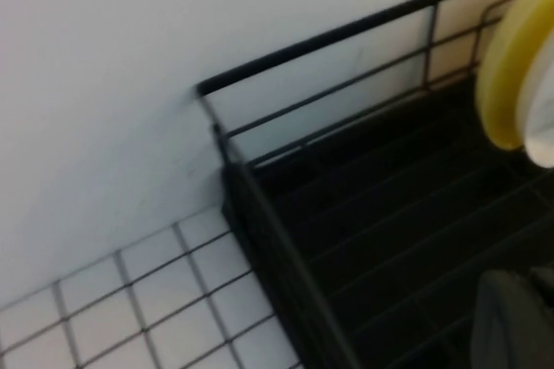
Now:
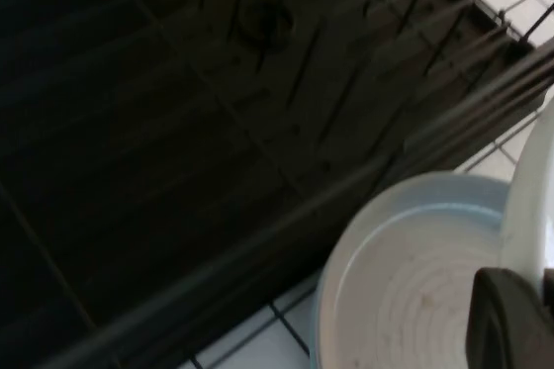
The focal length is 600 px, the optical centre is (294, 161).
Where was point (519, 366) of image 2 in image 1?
on the gripper
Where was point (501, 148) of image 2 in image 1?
out of view
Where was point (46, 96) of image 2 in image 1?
[428, 252]
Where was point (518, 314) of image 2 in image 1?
on the gripper
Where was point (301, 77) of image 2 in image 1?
out of view
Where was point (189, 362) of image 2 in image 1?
out of view
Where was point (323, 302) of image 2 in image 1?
out of view
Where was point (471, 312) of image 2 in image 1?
on the gripper
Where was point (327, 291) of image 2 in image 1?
out of view
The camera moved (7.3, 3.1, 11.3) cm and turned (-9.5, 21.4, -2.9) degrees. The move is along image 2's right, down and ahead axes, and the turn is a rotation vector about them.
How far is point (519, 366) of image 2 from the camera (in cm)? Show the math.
Match in image 1: it moves with the camera, so can't triangulate
Depth by eye ≈ 8.1 cm
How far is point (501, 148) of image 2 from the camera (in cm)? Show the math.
Match in image 1: out of view, so can't triangulate
Depth by eye ≈ 42.1 cm
